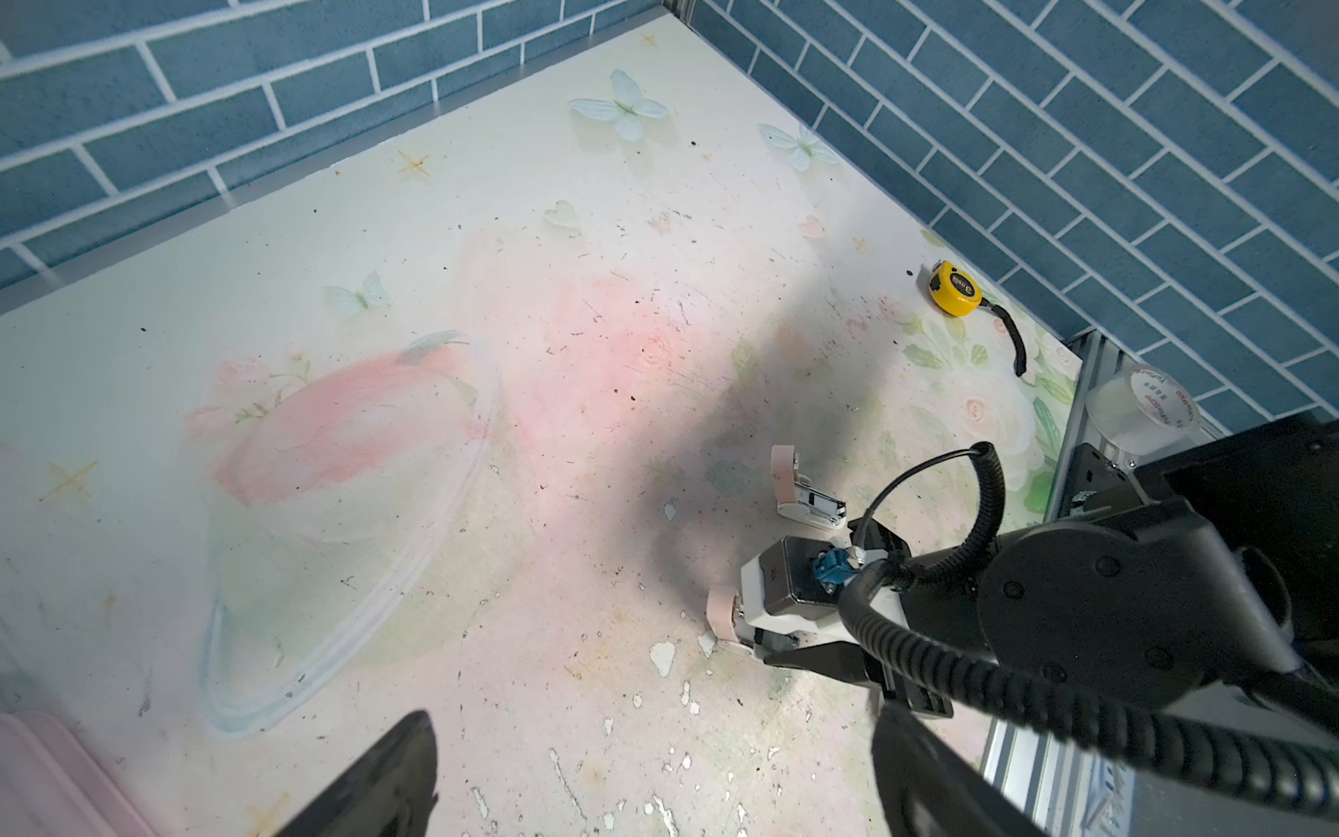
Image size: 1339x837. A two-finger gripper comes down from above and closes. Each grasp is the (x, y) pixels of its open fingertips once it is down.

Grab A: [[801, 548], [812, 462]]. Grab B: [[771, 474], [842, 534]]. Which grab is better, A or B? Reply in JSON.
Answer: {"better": "A", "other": "finger_hits_object"}

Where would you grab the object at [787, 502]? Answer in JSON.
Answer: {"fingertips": [[788, 525], [802, 462]]}

